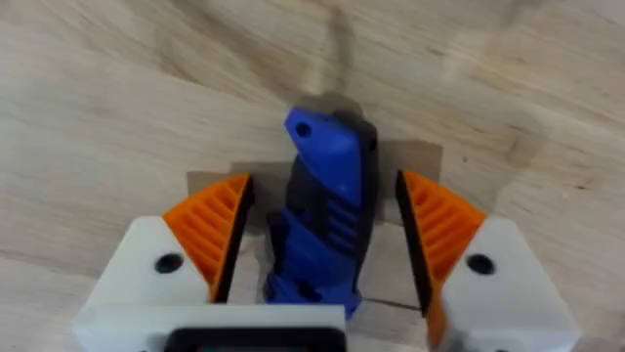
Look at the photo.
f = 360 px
Which object has the greater depth, the spot at <477, 34> or the spot at <470, 181>?

the spot at <470, 181>

Is the spot at <20, 141> more distant from the camera than 30 centimetres? Reply YES or NO.

NO

Depth estimate for the spot at <393, 226>, please. Use centimetres.

roughly 21.7 centimetres

